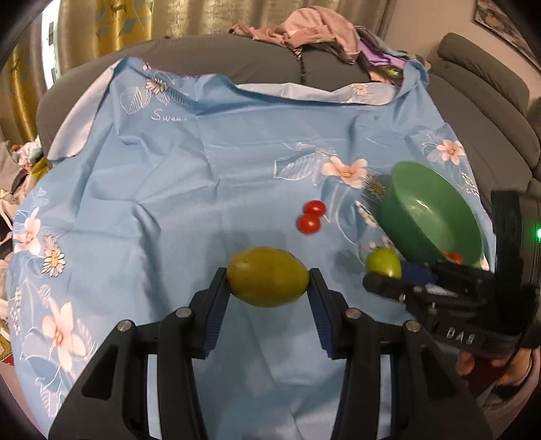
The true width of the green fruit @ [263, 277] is 43 millimeters.
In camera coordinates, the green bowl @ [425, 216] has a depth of 315 millimeters.
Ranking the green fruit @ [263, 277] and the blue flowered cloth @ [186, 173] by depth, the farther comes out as the blue flowered cloth.
